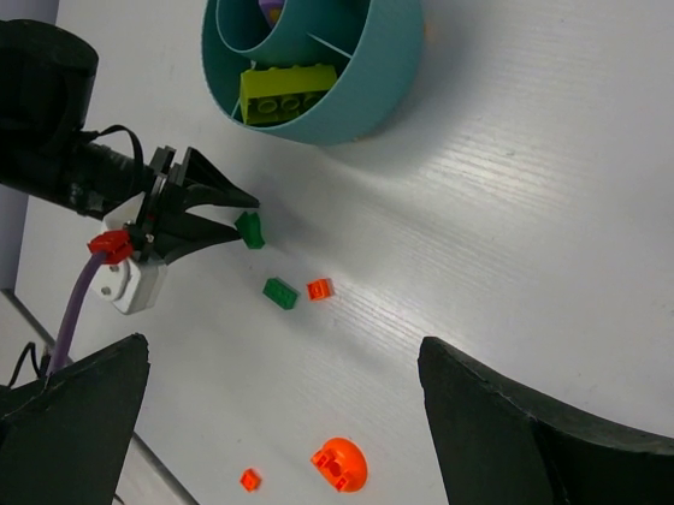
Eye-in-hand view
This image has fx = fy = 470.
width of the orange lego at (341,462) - 4.6 cm
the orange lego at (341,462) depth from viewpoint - 40.0 cm
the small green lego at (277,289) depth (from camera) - 43.5 cm
